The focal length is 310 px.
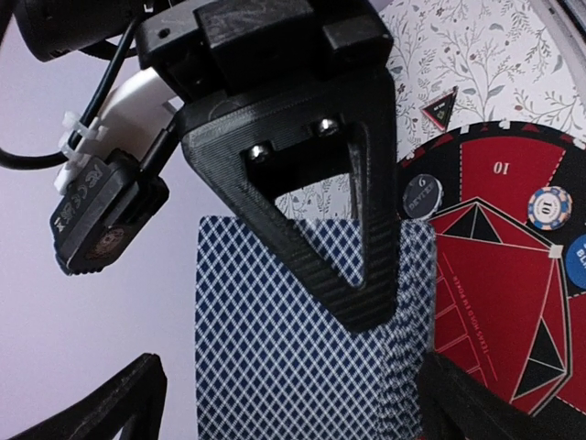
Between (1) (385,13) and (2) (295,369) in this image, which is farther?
(1) (385,13)

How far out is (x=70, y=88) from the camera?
59.9cm

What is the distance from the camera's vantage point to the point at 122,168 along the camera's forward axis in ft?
0.331

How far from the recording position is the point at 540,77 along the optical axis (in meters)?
0.250

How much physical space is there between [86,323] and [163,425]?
280 mm

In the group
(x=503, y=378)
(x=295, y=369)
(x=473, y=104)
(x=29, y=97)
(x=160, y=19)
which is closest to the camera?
(x=160, y=19)

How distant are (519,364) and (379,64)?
293 millimetres

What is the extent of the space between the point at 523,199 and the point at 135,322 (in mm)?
695

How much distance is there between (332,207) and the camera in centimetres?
56.0

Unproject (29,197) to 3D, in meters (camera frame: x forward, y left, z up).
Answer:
(0.515, 0.568, 0.040)

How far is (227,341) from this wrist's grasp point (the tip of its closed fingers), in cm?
2.4

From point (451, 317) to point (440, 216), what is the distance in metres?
0.121

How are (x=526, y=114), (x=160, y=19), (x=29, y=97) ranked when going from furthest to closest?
(x=29, y=97), (x=526, y=114), (x=160, y=19)

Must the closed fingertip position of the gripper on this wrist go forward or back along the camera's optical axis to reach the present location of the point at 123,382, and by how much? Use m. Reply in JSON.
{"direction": "back", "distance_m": 0.024}

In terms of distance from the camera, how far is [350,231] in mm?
97

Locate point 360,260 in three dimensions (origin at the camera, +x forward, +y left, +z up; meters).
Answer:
(0.096, -0.022, -0.014)

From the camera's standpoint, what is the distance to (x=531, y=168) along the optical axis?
0.828 ft

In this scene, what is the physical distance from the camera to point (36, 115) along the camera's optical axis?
54.5cm

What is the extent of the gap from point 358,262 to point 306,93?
0.175ft

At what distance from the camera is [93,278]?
55.9 centimetres

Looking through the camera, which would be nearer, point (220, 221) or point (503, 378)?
point (220, 221)

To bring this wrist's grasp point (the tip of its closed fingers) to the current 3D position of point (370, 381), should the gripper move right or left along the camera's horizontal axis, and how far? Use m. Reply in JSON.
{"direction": "right", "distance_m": 0.025}

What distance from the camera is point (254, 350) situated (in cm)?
9.1

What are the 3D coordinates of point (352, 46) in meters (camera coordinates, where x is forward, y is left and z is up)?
(0.072, -0.016, 0.044)

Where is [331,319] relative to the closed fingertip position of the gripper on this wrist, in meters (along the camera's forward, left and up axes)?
(0.000, -0.013, 0.019)

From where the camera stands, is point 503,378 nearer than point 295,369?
No

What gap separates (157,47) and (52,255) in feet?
2.192
